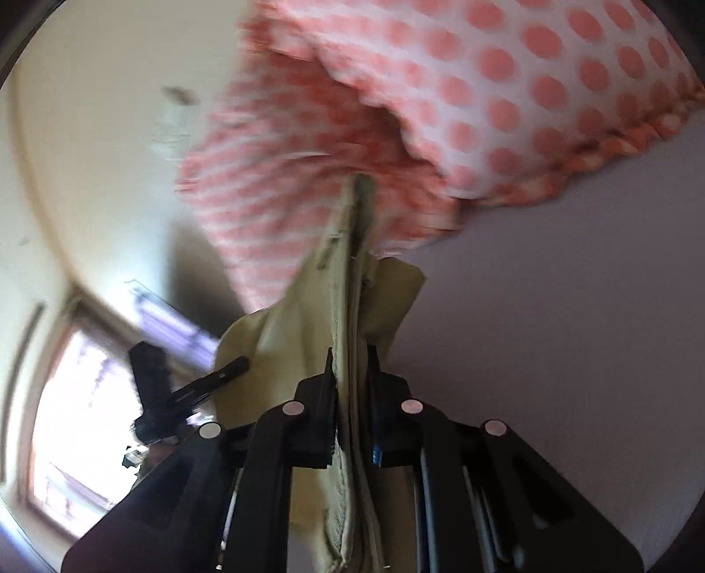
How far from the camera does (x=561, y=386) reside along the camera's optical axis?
0.106m

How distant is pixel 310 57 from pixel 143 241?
0.930 metres

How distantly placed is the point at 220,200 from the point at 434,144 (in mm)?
402

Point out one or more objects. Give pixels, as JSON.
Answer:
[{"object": "pants", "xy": [348, 308]}, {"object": "bright window", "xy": [79, 397]}]

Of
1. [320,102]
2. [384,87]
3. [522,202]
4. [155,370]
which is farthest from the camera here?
[320,102]

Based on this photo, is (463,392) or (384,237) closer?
(463,392)

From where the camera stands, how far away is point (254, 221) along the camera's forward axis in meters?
0.434

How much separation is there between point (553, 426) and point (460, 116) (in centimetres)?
22.7

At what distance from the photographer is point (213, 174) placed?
42.9 cm

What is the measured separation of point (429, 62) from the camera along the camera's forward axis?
0.153 metres

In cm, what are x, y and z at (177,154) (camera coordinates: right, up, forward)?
(-41.2, 31.4, 48.7)

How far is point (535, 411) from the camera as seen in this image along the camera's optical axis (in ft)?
0.361

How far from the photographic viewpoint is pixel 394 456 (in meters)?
0.065

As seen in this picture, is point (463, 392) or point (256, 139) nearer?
point (463, 392)

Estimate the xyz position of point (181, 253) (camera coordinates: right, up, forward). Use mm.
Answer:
(-600, 121, 820)

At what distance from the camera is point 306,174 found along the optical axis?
0.370 meters

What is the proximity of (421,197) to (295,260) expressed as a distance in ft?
0.671

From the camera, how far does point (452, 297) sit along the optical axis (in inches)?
8.24
